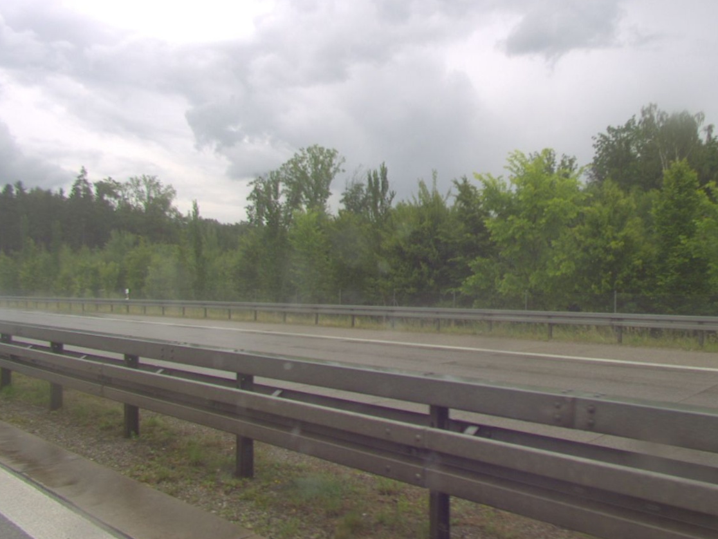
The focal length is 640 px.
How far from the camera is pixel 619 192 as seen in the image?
1892 cm

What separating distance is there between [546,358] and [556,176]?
9936 millimetres

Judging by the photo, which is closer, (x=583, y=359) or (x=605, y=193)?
(x=583, y=359)

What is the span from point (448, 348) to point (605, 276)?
269 inches

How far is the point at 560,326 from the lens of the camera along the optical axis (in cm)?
1649

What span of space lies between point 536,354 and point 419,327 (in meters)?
10.4

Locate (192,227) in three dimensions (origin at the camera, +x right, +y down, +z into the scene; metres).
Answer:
(-9.38, -2.30, 37.92)

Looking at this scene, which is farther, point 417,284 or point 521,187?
point 417,284

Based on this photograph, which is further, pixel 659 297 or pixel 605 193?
pixel 605 193

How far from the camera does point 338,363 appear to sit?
1324 centimetres

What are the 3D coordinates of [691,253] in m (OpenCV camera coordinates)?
(9.45, -0.45, 17.32)

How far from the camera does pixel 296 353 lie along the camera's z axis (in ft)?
49.7

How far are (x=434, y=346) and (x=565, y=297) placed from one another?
218 inches

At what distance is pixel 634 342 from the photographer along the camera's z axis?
52.1 ft

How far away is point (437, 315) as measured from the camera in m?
19.8

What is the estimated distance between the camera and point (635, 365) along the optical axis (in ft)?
39.3

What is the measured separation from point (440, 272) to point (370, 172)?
569 centimetres

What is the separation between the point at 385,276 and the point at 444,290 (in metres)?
3.56

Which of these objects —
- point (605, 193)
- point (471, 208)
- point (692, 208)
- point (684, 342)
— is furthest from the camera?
point (471, 208)

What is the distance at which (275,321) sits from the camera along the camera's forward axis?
29.9m

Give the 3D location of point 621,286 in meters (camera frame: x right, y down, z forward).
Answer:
(7.81, 0.49, 18.32)

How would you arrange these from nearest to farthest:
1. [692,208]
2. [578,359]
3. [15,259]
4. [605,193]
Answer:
1. [578,359]
2. [692,208]
3. [605,193]
4. [15,259]

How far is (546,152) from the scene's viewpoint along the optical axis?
20.5 m
